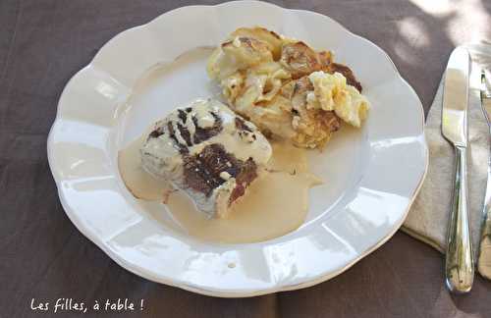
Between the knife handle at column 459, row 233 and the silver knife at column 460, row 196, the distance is 3 centimetres.
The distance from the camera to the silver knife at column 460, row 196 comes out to 57 centimetres.
